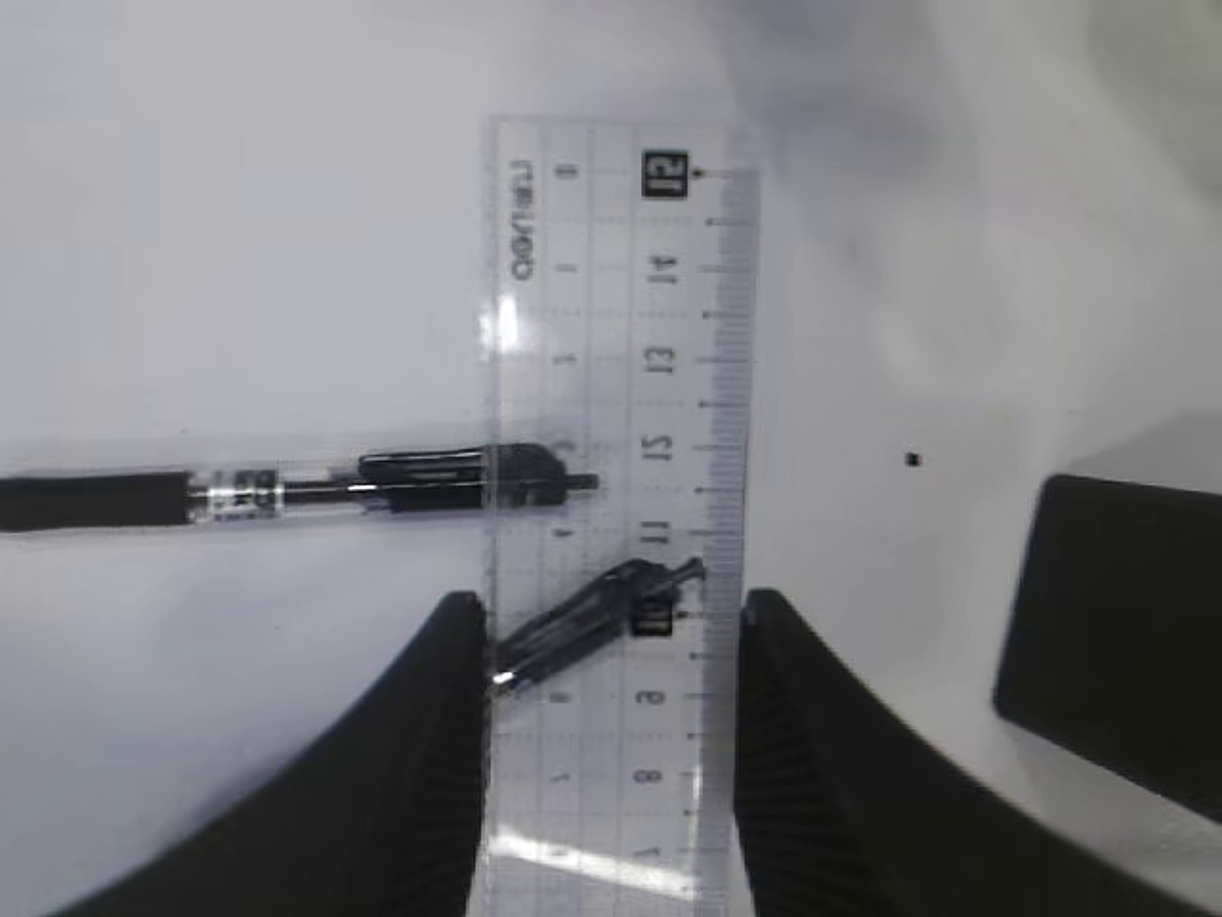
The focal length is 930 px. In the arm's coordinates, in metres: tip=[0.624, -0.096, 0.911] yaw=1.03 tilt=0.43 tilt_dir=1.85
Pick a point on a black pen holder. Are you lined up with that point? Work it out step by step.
Black pen holder: pixel (1116, 633)
Spot straight below the gripper: (605, 619)
Gap right in the image ~ 0.161 m
Gap up in the image ~ -0.043 m
Image right, in the arm's axes = (cos(yaw), sin(yaw)) = (cos(1.03), sin(1.03)) = (0.515, 0.857)
Image up, in the arm's axes = (-sin(yaw), cos(yaw)) = (-0.857, 0.515)
Move = gap right * image right + gap up * image up = 0.161 * (0.515, 0.857) + (-0.043) * (-0.857, 0.515) = (0.120, 0.116) m
Goal = tip + move = (0.624, -0.096) + (0.120, 0.116) = (0.744, 0.020) m
Length of the move = sqrt(0.120**2 + 0.116**2) = 0.167 m
Lined up (within 0.02 m)? 0.167 >= 0.02, so no
